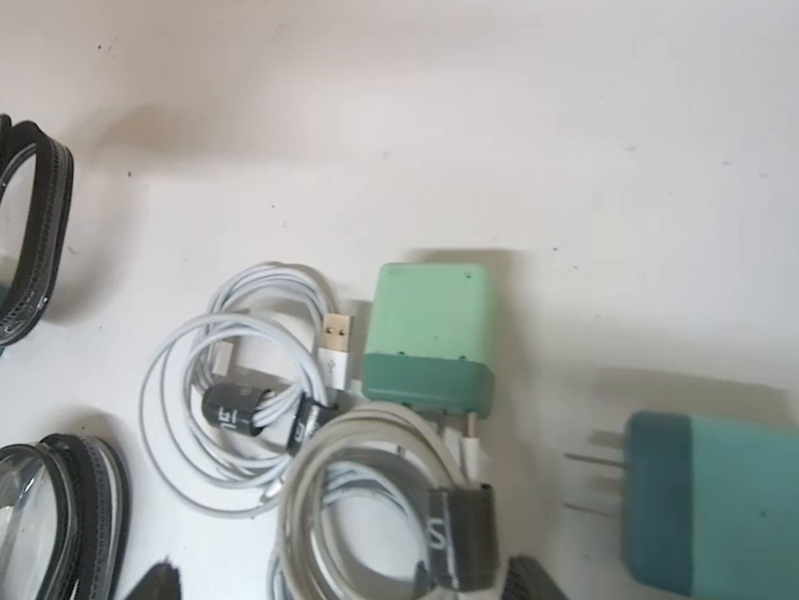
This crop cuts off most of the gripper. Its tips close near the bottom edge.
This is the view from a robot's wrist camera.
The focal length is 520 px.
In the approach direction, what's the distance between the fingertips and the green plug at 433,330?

Approximately 3.4 in.

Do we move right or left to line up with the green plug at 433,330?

Right.

